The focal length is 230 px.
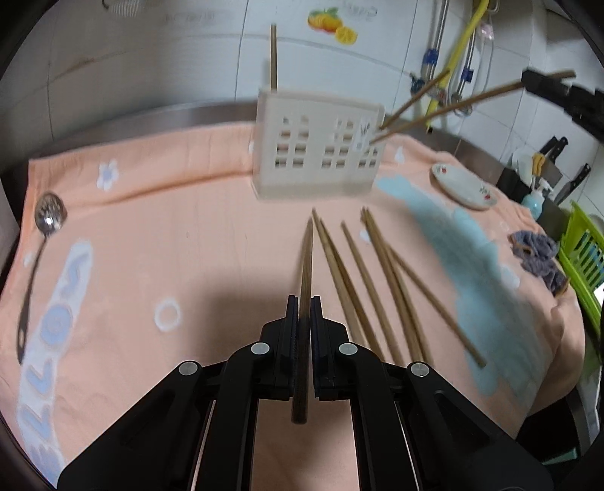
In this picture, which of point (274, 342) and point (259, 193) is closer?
point (274, 342)

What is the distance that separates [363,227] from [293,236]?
0.095 metres

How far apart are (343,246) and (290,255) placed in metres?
0.063

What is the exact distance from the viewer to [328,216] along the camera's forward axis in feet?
0.975

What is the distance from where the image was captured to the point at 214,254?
0.219 metres

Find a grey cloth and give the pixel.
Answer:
(536, 257)

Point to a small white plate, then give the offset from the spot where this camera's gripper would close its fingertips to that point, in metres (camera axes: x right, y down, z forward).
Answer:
[464,187], offset (0.409, -0.181, 0.349)

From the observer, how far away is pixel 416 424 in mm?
49

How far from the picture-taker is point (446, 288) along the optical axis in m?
0.232

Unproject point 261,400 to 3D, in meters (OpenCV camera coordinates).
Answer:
(-0.028, 0.105, 0.129)

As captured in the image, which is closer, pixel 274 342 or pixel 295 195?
pixel 274 342

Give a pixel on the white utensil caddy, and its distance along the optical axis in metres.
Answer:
(317, 151), 0.276 metres

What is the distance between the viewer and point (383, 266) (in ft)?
0.795

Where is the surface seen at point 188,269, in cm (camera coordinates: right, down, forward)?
(-10.9, 2.3, 20.0)

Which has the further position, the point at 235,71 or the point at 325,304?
the point at 235,71

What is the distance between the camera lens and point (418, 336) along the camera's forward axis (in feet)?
0.594

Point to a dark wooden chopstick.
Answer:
(306, 272)

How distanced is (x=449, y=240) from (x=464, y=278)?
0.078 meters

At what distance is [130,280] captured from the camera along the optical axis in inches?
6.89

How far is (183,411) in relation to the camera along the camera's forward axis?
46 millimetres

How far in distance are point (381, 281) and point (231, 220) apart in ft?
0.592

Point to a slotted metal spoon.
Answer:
(45,226)
